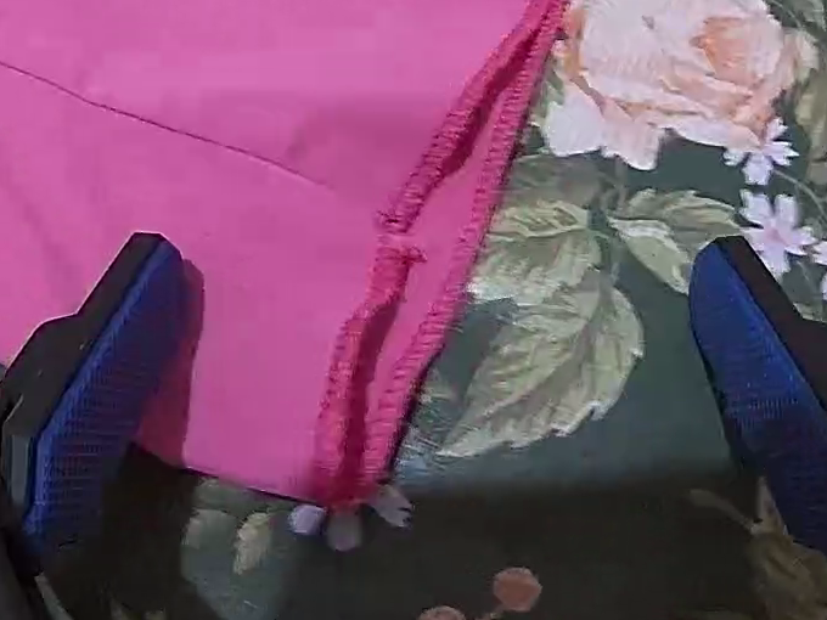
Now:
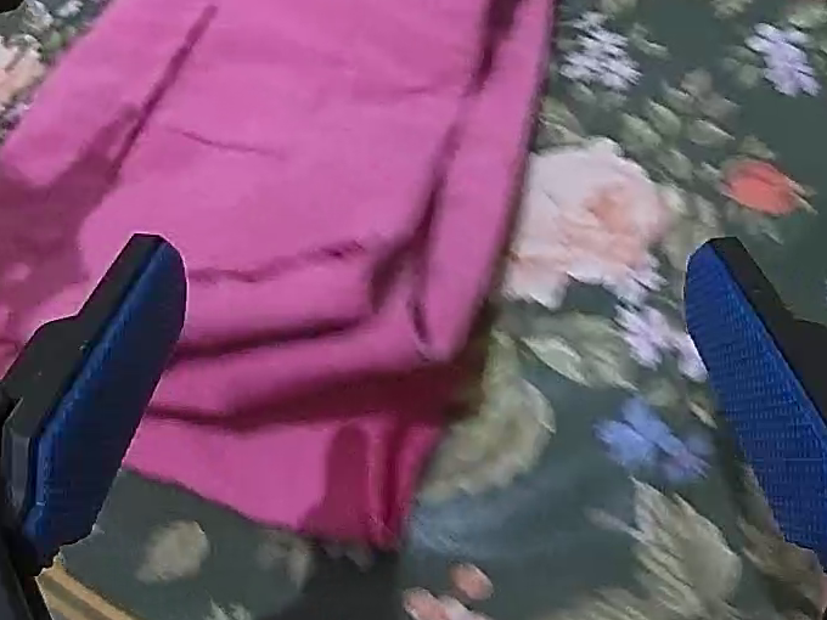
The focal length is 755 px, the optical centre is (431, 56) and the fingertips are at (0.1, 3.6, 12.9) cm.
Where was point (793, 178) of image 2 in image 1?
out of view
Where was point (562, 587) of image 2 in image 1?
[652, 608]
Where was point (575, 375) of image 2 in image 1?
[678, 280]
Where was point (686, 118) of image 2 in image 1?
out of view
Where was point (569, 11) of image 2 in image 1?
out of view
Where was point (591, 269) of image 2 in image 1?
[704, 128]
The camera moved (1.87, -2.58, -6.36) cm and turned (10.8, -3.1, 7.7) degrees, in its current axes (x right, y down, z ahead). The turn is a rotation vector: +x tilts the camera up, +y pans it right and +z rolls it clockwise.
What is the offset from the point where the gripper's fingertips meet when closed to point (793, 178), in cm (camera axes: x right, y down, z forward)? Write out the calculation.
Same point in image 1: out of view, so can't triangulate
Depth ≈ 19.8 cm
Right of the camera ≈ 10.5 cm
Down from the camera ≈ 3.5 cm
Offset = (right, down, depth) − fingertips = (10.5, 3.5, 19.8) − (0.1, 3.6, 12.9) = (10.4, -0.1, 6.9) cm
Would closing now pinch that exact spot? no
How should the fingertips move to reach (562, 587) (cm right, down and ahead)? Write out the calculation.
Same point in image 1: (652, 608)
Lens distortion: too large to triangulate
Depth ≈ 12.9 cm
Right of the camera ≈ 2.8 cm
Down from the camera ≈ 11.3 cm
Offset = (right, down, depth) − fingertips = (2.8, 11.3, 12.9) − (0.1, 3.6, 12.9) = (2.7, 7.7, 0.0) cm
Would closing now pinch that exact spot? no
